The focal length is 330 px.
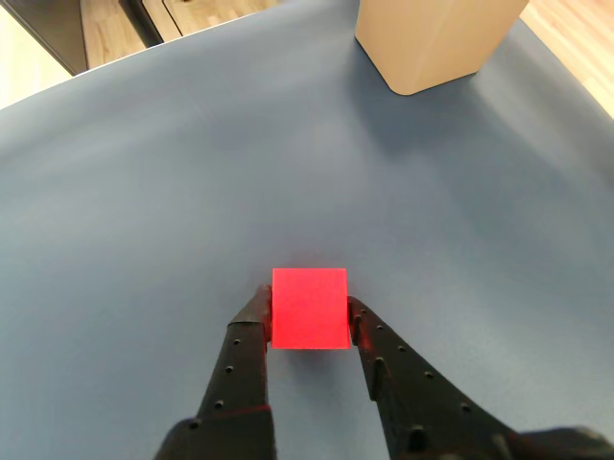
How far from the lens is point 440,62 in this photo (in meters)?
0.19

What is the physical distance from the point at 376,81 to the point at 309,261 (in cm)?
12.6

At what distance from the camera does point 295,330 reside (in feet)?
0.45

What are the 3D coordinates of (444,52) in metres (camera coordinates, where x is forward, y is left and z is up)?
(0.180, -0.075, 0.098)

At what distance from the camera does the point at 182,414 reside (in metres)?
0.15

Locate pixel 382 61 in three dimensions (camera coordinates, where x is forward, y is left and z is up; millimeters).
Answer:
(210, -48, 109)

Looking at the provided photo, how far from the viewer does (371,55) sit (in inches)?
8.51

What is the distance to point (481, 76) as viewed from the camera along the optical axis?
0.704 ft

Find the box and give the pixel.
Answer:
[437,38]

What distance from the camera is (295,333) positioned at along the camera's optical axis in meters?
0.14

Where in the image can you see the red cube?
(309,308)

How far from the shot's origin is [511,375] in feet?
0.52

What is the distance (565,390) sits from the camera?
15.5 centimetres
